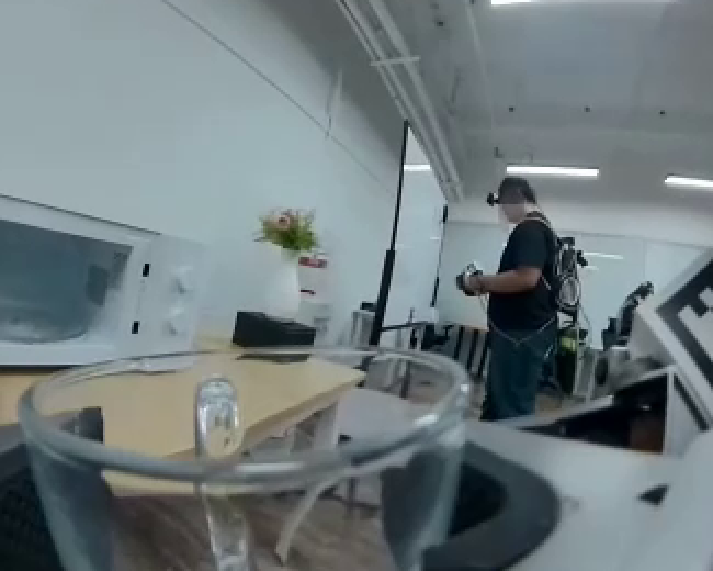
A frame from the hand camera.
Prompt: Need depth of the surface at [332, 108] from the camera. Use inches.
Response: 100.7

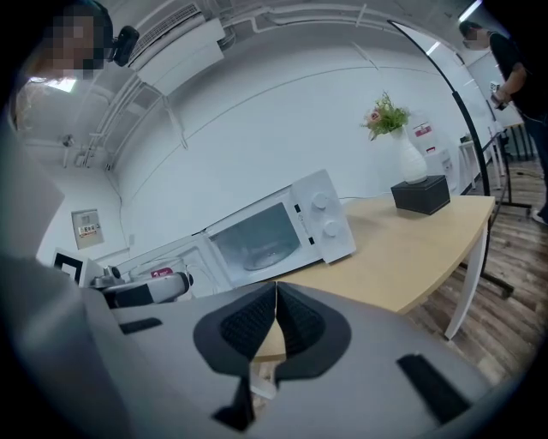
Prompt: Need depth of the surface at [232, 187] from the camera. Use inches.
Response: 47.7

